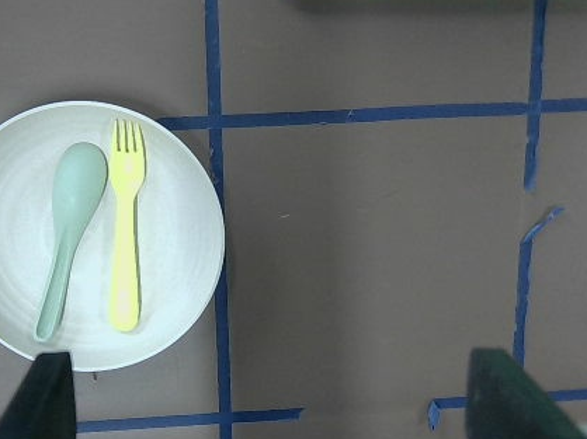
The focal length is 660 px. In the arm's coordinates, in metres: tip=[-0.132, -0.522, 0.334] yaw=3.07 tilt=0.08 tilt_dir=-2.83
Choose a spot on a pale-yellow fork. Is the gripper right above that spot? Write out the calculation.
Pale-yellow fork: pixel (127, 225)
Spot straight below the gripper: (216, 180)
Error right in the picture ≈ -0.066 m
Error up in the picture ≈ -0.029 m
Picture right, in the arm's axes = (cos(yaw), sin(yaw)) = (cos(3.07), sin(3.07)) = (-0.997, 0.072)
Picture up, in the arm's axes = (-sin(yaw), cos(yaw)) = (-0.072, -0.997)
Move = error right × picture right + error up × picture up = -0.066 × (-0.997, 0.072) + (-0.029) × (-0.072, -0.997) = (0.068, 0.024) m
New position = tip + move = (-0.132, -0.522) + (0.068, 0.024) = (-0.064, -0.498) m
Length of the move = √(0.068² + 0.024²) = 0.072 m
Lined up (within 0.02 m)? 0.072 ≥ 0.02, so no
